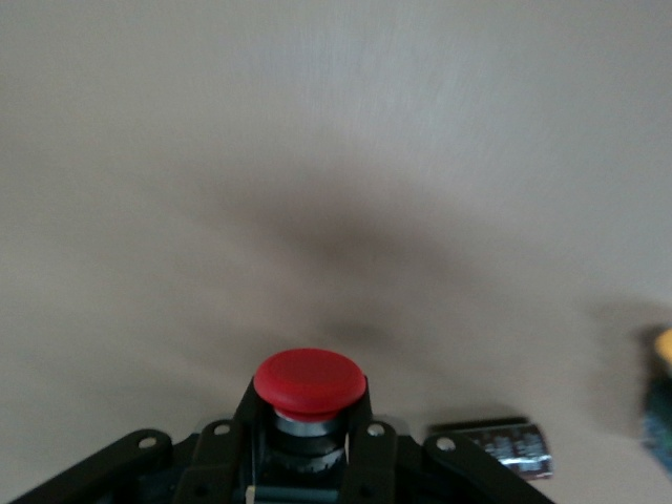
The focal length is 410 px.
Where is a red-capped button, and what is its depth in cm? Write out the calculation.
Pixel: (309, 383)
Edges: (254, 385), (365, 385)
Size in the image = 365 - 254 = 111 px
True size ≈ 3.8 cm
Distance from the camera = focal length · true size / size in the image = 410 · 3.8 / 111 = 14.0 cm
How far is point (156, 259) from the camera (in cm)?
23.4
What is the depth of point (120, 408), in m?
0.26
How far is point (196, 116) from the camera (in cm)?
21.2
